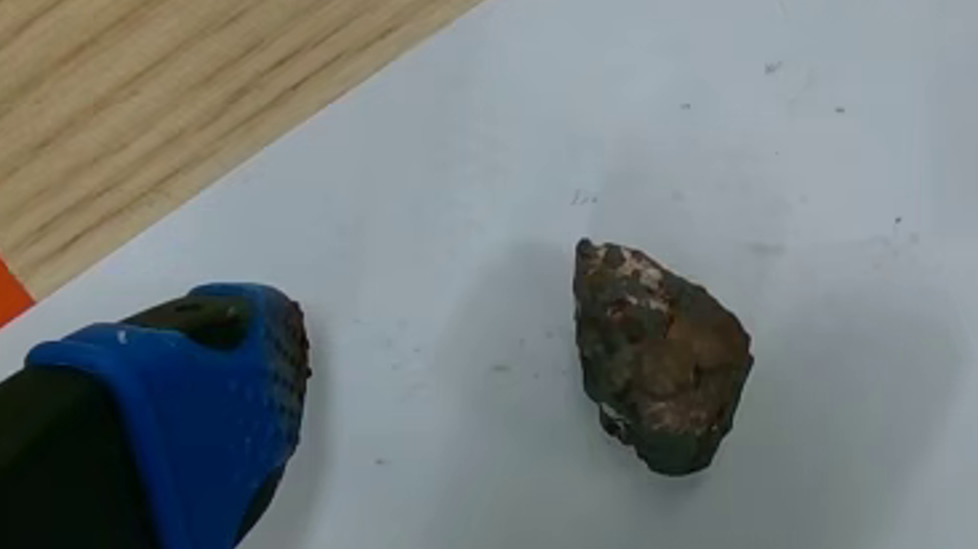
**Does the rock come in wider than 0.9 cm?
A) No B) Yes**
B)

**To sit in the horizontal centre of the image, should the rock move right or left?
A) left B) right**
A)

